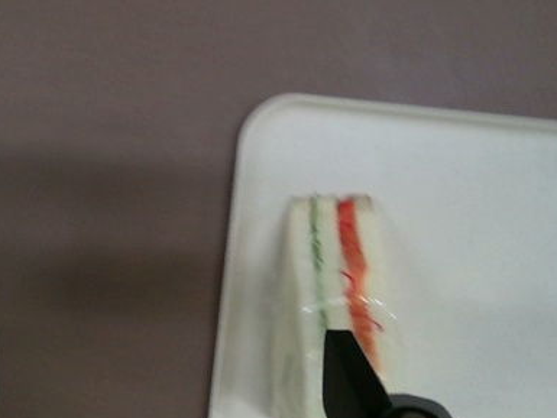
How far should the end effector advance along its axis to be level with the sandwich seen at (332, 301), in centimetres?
~13.8 cm
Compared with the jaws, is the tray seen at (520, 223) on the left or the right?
Right
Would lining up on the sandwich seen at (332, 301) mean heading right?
Yes
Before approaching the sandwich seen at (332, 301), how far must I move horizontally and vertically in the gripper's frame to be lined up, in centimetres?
8.3 cm to the right / 5.0 cm down
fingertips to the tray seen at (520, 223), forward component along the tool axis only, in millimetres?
~180 mm
